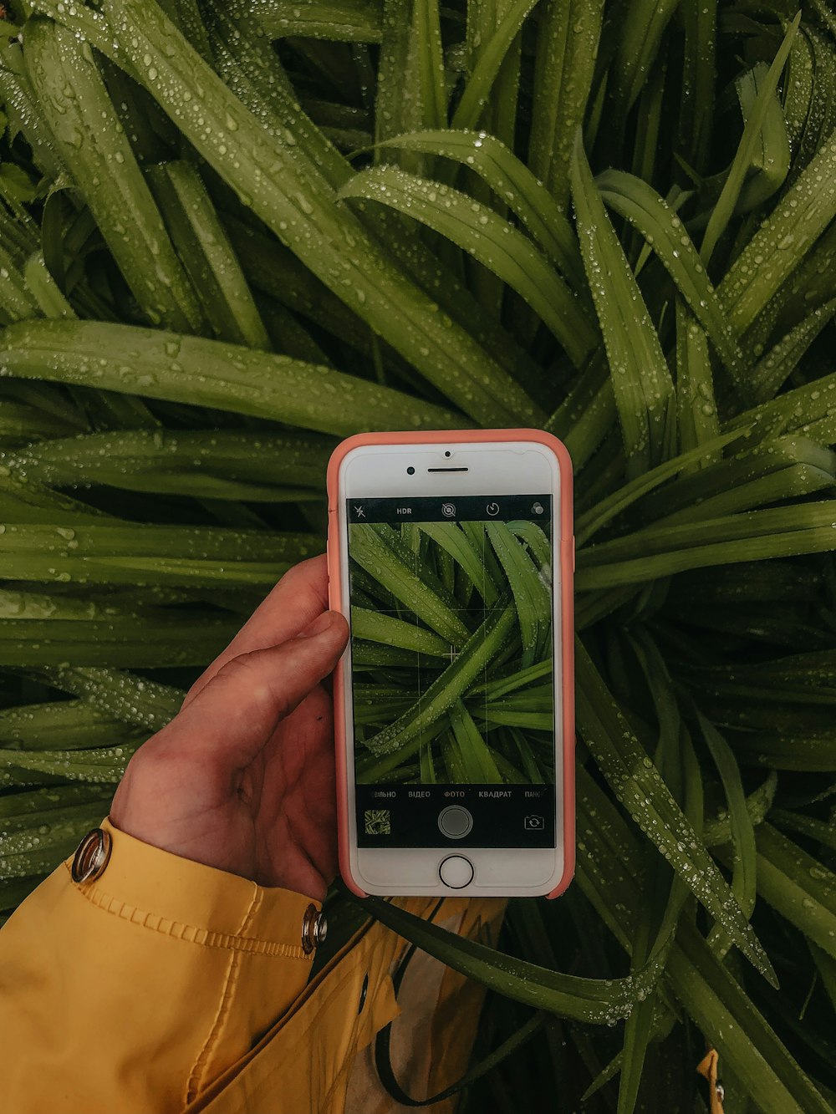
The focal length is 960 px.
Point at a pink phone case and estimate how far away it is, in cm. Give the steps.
Position in the image: (564, 633)
Endpoints: (461, 432), (551, 897)
Apparent span = sqrt((551 - 461)^2 + (897 - 432)^2) = 474 px
Real span ≈ 14.6 cm
Depth = focal length * real span / apparent span = 960 * 14.6 / 474 = 29.6 cm
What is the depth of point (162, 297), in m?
0.324
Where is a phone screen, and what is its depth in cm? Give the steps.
Position in the image: (453, 669)
Endpoints: (450, 495), (456, 843)
Apparent span = sqrt((456 - 450)^2 + (843 - 495)^2) = 348 px
Real span ≈ 10.9 cm
Depth = focal length * real span / apparent span = 960 * 10.9 / 348 = 30.1 cm
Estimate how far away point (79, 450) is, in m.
0.325
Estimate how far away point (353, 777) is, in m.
0.302
